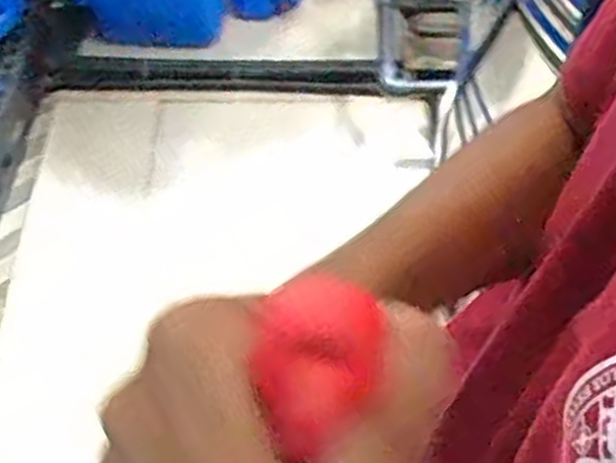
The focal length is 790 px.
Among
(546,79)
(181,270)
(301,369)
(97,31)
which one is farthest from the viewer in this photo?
(97,31)

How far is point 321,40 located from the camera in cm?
190.5

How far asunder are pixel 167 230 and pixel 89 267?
0.179 metres

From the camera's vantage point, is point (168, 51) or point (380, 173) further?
point (168, 51)

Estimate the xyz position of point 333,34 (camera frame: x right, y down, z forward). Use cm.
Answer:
(6.3, -48.0, 191.5)

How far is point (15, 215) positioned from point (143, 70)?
1.532 ft

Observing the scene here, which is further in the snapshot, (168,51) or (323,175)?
(168,51)

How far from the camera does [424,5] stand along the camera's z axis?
1635 millimetres

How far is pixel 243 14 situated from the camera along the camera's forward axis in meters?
1.895

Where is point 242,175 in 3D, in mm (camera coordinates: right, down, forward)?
(-136, -118, 1672)

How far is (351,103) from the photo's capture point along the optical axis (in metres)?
1.691

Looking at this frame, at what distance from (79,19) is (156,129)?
1.107 ft

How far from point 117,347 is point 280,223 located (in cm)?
42.7

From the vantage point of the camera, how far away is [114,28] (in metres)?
1.785

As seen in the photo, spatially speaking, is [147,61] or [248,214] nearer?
[248,214]

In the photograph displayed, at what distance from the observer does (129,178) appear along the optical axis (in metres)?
1.668

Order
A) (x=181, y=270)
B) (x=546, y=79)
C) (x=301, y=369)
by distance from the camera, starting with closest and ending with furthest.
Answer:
1. (x=301, y=369)
2. (x=546, y=79)
3. (x=181, y=270)

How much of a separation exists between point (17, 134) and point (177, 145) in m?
0.319

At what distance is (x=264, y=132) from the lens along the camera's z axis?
171.0 cm

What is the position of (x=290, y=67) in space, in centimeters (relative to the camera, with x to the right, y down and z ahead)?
(-3.8, -37.1, 178.8)

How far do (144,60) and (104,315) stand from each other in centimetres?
66.5

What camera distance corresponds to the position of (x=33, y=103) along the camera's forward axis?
1685 mm

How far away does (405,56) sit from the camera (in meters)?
1.688
